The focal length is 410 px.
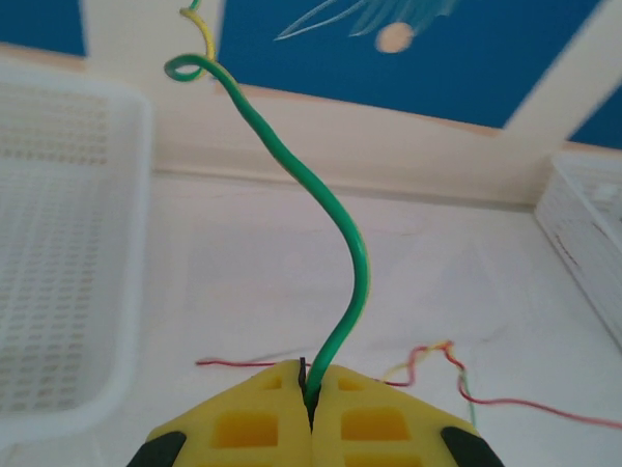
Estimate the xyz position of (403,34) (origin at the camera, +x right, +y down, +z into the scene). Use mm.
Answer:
(102, -219, 448)

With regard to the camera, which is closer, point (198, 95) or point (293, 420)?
point (293, 420)

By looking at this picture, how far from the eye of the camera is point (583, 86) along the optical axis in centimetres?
55.3

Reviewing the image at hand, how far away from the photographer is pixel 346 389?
0.08m

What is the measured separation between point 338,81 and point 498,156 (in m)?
0.31

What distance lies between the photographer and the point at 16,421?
0.727 ft

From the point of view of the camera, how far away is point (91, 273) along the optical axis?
1.277ft

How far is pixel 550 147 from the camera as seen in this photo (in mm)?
640

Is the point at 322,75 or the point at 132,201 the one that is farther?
the point at 322,75

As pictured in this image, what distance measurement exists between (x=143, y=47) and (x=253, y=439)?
432 millimetres

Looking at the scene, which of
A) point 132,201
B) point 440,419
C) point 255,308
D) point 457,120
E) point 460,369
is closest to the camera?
point 440,419

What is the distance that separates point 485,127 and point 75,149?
531 millimetres

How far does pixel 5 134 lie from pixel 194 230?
0.22 metres

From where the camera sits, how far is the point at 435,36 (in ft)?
1.50

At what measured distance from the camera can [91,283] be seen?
383 millimetres

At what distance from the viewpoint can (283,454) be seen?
0.06 meters

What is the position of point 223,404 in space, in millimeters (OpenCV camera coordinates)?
(-16, 31, 72)
